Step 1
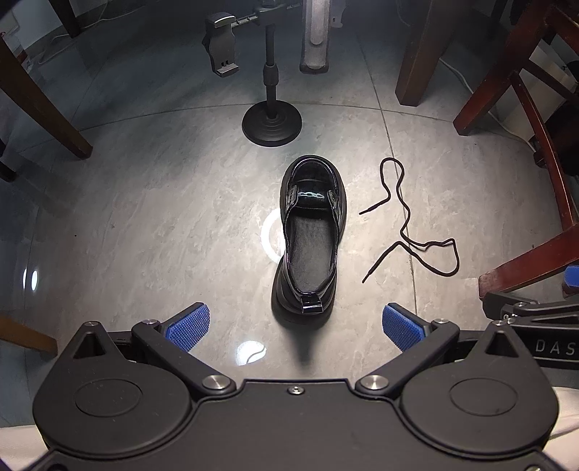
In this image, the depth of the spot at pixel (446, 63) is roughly 604 millimetres.
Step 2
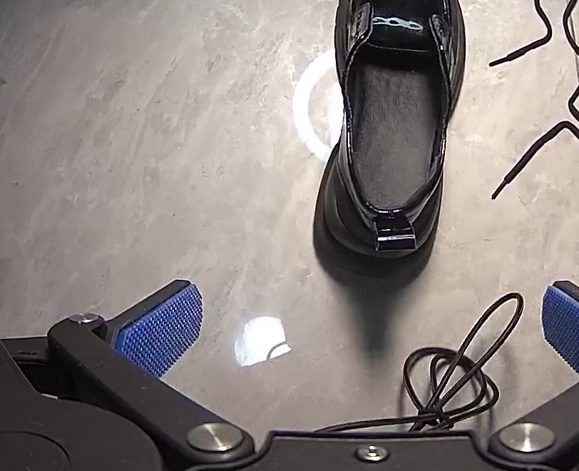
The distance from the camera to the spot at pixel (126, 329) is 105 millimetres.
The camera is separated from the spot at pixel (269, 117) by 409 millimetres.
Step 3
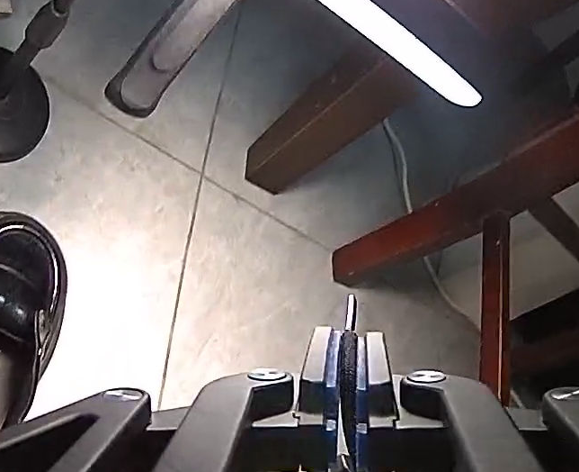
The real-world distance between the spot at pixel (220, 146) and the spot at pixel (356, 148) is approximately 257 millimetres.
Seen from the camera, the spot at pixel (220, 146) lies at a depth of 752 millimetres.
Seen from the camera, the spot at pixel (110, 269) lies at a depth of 582 millimetres.
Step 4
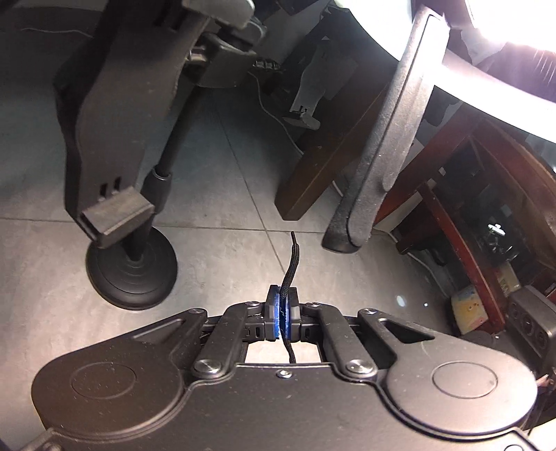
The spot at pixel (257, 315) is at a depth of 109 millimetres.
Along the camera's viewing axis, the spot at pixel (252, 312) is 108 millimetres out.
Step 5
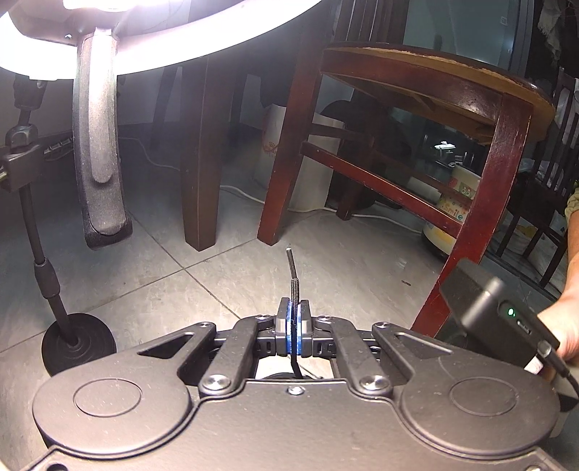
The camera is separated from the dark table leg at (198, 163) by 399 millimetres.
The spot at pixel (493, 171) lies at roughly 262 millimetres from the camera.
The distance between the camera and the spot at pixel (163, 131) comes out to 985 millimetres.
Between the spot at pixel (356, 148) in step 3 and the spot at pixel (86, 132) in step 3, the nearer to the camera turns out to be the spot at pixel (86, 132) in step 3.
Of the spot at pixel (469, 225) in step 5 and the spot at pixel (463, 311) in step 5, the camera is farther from the spot at pixel (469, 225) in step 5.
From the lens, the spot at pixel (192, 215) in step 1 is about 424 millimetres away.
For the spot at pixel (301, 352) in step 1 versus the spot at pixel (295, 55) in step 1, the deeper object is the spot at pixel (295, 55) in step 1.
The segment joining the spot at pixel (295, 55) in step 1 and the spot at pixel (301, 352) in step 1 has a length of 662 millimetres.
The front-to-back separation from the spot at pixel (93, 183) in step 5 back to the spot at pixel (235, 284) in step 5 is 337 millimetres.
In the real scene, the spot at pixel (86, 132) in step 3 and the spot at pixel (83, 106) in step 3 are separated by 32 millimetres, point to point.
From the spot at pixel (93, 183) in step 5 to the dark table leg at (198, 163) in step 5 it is 305 millimetres.
